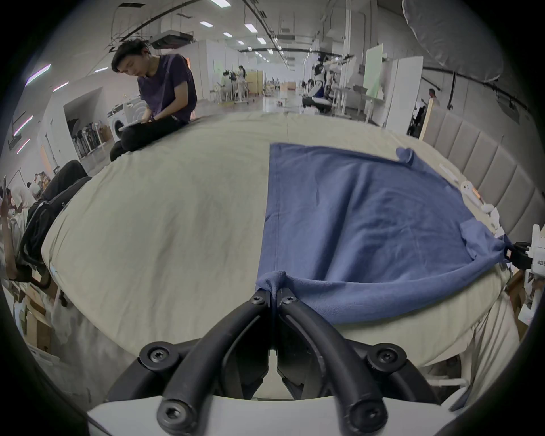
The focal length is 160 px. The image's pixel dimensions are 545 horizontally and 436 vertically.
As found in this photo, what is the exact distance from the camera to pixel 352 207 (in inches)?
9.83

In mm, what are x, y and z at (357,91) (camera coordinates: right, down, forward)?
(1874, -2824, 2511)

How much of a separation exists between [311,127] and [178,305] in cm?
71.9

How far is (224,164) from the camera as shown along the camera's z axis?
1.165 ft

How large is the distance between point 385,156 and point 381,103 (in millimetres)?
3876

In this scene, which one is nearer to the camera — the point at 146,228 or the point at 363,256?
the point at 363,256

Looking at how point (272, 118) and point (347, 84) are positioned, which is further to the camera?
point (347, 84)

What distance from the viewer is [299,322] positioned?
6.9 centimetres

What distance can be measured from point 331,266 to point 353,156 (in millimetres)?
356

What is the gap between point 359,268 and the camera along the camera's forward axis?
17.4 centimetres

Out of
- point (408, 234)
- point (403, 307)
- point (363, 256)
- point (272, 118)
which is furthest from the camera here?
point (272, 118)

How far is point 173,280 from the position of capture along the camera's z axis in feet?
0.540

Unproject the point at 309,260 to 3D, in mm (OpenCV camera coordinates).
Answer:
(45, 50, 187)

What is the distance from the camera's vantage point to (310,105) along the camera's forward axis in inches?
122.94

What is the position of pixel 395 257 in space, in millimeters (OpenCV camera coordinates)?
(175, 55, 184)

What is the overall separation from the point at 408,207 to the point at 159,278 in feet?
1.501

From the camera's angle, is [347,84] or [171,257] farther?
[347,84]

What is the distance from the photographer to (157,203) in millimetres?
263

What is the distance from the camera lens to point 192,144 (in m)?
0.482

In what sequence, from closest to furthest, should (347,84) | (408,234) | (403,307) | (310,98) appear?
(403,307), (408,234), (310,98), (347,84)

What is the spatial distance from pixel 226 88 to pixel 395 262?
6.596 metres

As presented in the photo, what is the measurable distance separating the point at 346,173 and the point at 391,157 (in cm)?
31.9

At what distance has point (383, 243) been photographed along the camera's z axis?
0.200 m
